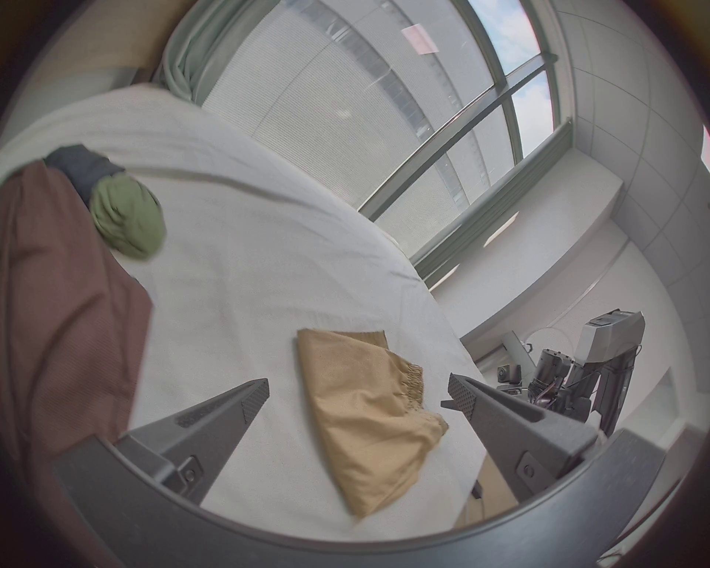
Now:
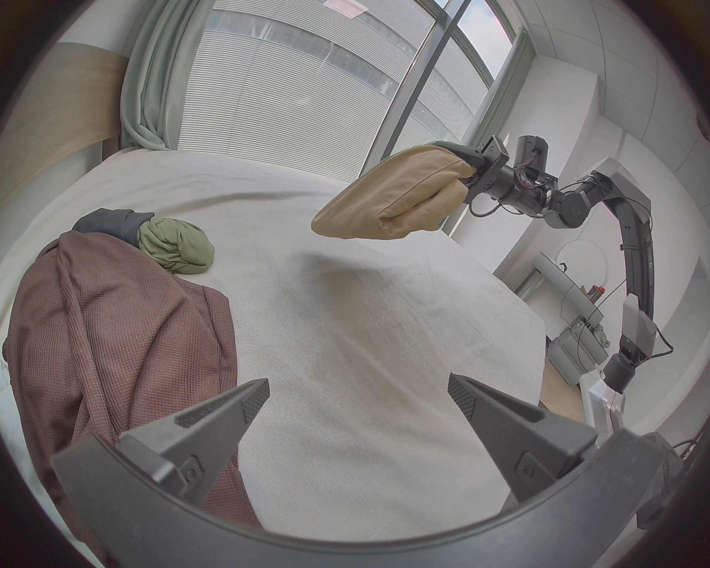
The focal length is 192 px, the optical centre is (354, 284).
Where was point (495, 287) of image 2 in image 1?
[458, 358]
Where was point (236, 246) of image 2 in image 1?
[193, 239]
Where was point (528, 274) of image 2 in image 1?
[494, 348]
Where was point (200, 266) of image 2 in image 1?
[141, 252]
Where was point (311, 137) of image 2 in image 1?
[334, 149]
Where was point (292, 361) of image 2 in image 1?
hidden
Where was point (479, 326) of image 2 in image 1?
[429, 404]
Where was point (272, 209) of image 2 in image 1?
[256, 209]
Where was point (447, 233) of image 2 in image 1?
[429, 287]
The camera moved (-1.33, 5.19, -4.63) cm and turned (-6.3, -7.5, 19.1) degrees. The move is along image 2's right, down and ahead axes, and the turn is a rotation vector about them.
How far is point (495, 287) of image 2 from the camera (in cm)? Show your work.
Match in image 1: (458, 358)
Lens distortion: too large to triangulate
Depth by eye ≈ 76.9 cm
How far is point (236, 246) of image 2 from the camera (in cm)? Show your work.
Match in image 1: (193, 239)
Lens distortion: too large to triangulate
Depth by eye ≈ 30.0 cm
